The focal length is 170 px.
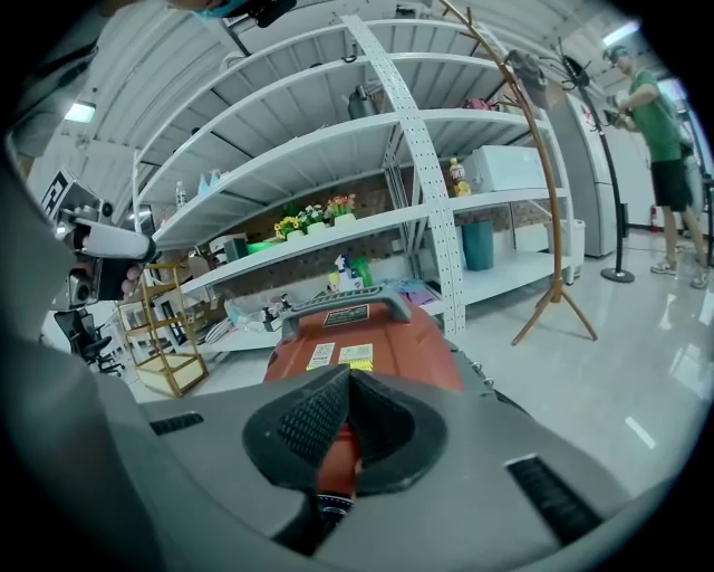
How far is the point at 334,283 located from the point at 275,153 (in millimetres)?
696

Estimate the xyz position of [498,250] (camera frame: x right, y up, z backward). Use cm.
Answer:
(125.1, 31.4, -119.1)

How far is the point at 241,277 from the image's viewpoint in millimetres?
1472

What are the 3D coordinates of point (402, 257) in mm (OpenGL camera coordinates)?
(373, 229, -1280)

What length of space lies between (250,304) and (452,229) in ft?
5.586

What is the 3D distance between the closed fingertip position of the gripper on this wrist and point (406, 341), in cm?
6.5

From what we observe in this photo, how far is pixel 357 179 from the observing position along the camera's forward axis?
45.62 inches

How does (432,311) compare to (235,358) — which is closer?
(432,311)

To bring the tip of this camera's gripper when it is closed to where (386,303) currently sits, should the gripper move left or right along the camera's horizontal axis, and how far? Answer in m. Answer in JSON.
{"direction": "right", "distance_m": 0.039}

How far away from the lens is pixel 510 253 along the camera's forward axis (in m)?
1.054

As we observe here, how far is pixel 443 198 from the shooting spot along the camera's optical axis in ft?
1.940

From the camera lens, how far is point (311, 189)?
1142 mm

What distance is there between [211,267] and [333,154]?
2.913 feet

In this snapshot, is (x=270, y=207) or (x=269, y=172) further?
(x=270, y=207)

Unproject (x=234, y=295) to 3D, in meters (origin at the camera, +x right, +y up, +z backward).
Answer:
(-1.225, -0.089, -1.515)

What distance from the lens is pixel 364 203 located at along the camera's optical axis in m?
1.221

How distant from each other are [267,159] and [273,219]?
2.512ft

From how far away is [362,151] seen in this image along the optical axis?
77.2 cm

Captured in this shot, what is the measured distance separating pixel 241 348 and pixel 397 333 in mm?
1052

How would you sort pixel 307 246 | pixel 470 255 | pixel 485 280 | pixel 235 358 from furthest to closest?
1. pixel 235 358
2. pixel 470 255
3. pixel 485 280
4. pixel 307 246

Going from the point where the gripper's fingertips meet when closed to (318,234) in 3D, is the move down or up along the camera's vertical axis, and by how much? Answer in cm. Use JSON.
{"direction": "up", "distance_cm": 26.9}

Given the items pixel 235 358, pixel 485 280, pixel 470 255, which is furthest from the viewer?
pixel 235 358

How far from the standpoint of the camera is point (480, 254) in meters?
0.853

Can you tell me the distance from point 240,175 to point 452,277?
106.1 cm

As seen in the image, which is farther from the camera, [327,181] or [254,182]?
[327,181]

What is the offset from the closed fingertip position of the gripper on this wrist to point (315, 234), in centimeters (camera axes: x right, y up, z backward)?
(-15.4, 26.9, -55.8)

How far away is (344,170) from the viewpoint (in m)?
0.986
